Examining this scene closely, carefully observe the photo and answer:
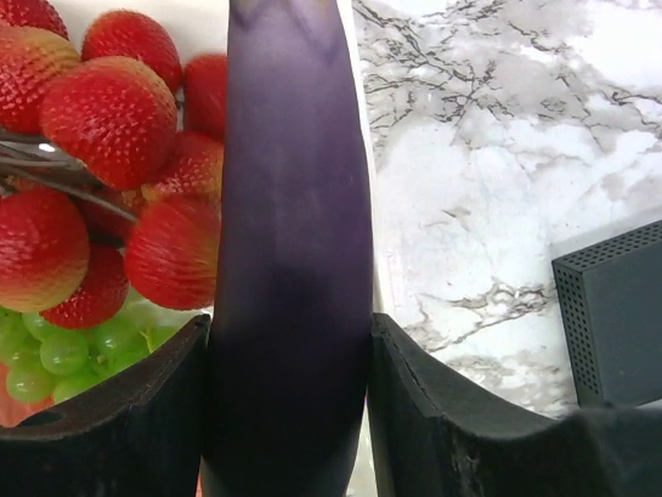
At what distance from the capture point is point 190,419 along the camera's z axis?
0.325 ft

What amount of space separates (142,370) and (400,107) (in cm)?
18.3

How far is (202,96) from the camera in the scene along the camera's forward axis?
177 millimetres

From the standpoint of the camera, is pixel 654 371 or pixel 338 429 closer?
pixel 338 429

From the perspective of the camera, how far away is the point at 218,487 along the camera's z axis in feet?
0.40

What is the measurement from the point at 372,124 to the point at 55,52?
138 mm

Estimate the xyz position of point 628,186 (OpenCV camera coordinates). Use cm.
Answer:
(16.4, -3.4, 26.7)

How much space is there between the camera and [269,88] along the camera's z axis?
108 millimetres

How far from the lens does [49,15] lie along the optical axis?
0.17 m

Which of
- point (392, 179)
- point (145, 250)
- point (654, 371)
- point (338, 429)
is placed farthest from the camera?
point (654, 371)

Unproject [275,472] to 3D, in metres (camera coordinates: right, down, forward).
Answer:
(-0.014, 0.057, 0.119)

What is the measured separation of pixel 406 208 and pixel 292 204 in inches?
5.80

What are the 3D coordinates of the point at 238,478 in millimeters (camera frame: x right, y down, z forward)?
(-24, 59, 120)

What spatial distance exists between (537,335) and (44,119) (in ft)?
0.86

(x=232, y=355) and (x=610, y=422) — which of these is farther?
(x=232, y=355)

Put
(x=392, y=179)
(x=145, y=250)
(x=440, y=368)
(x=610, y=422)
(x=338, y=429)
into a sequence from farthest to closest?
(x=392, y=179)
(x=145, y=250)
(x=338, y=429)
(x=440, y=368)
(x=610, y=422)

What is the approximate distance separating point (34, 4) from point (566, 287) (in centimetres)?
27.6

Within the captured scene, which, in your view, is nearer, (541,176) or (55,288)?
(55,288)

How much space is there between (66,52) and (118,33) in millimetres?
20

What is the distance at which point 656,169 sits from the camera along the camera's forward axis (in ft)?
0.88

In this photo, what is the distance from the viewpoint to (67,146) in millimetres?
140

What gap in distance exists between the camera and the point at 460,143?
9.65 inches

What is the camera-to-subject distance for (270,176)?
0.354 feet
